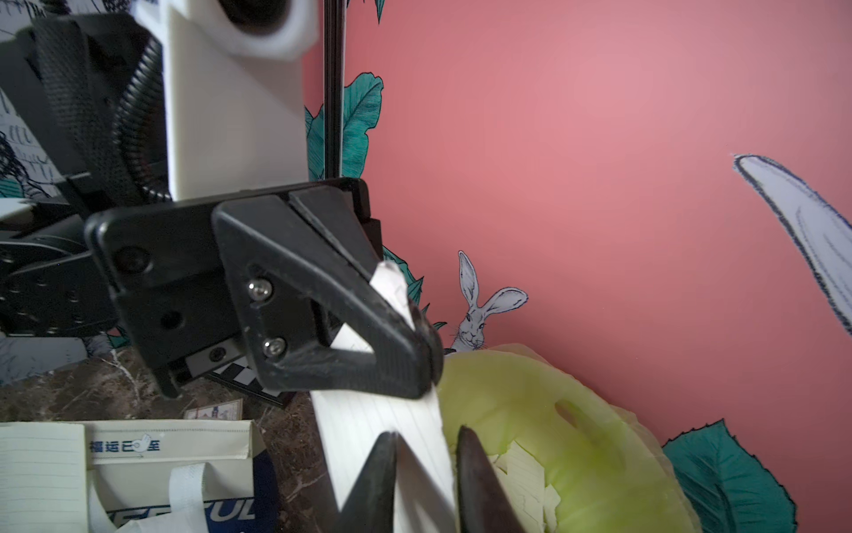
Question: Should I advise someone starting from the receipt at (368,429) to search to the right in the image for the green liner at (553,415)?
Answer: yes

Question: Sweeping the receipt at (368,429) farther from the green liner at (553,415): fingers go on which side of the receipt at (368,429), right or left, in the camera view?
Answer: right

